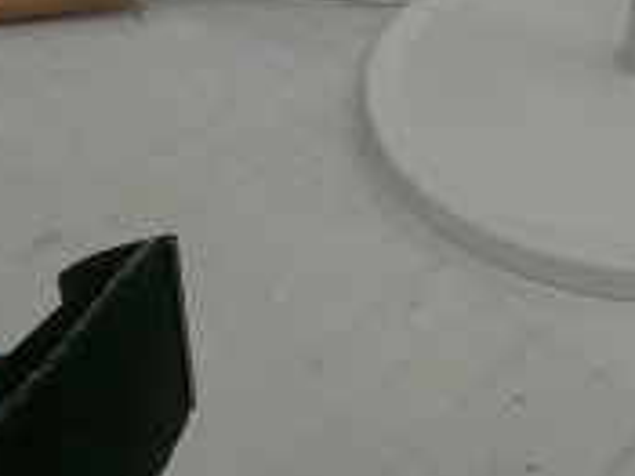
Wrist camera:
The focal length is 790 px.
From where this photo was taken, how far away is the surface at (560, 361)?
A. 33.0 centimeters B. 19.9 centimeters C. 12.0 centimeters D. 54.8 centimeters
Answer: B
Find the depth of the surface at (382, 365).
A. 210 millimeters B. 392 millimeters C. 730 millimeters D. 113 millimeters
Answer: A
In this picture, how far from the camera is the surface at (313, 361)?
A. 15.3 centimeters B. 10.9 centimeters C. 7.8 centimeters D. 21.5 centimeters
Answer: D
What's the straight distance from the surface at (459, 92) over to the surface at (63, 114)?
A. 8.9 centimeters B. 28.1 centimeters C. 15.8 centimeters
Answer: C
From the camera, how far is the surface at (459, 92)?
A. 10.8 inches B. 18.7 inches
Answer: A
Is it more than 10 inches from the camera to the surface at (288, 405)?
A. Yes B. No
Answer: B
